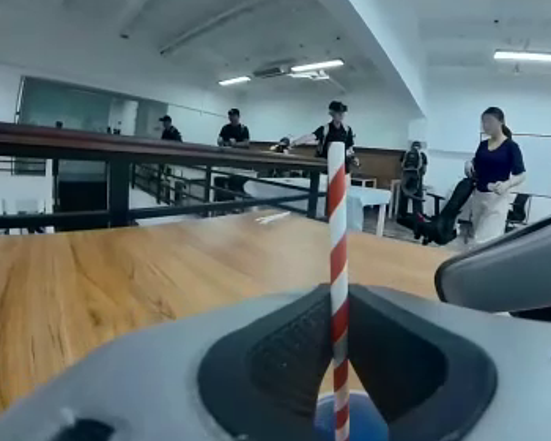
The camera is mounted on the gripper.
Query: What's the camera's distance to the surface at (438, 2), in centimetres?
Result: Its depth is about 194.5 centimetres.
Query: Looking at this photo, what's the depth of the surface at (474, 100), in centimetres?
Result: 325.4 centimetres.
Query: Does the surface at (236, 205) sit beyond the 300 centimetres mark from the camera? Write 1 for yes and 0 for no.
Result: 0
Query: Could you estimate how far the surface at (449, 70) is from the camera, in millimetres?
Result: The depth is 3405 millimetres.
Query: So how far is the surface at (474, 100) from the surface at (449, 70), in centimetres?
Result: ~87.2 centimetres
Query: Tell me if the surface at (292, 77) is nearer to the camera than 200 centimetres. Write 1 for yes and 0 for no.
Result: 0
